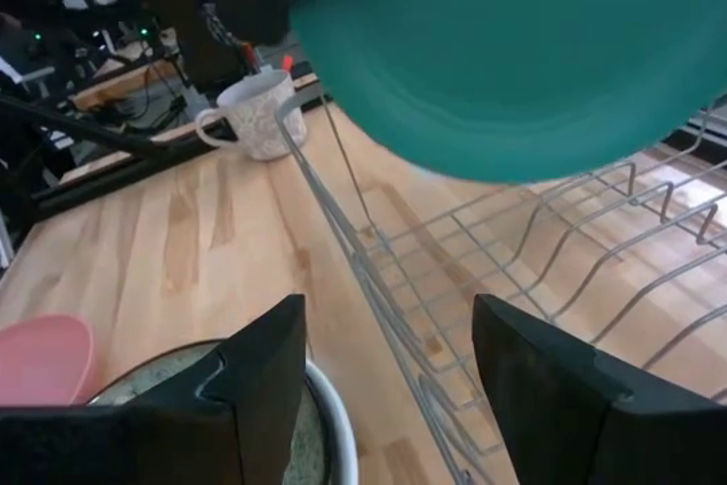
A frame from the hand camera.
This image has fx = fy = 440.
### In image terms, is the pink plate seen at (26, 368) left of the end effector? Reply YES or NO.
YES

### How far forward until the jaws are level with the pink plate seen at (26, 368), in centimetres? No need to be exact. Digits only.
23

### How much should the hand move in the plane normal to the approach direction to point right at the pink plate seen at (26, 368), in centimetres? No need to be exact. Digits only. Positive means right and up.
[-32, -19]

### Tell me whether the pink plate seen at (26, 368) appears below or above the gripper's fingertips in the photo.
below

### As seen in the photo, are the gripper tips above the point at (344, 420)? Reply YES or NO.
YES

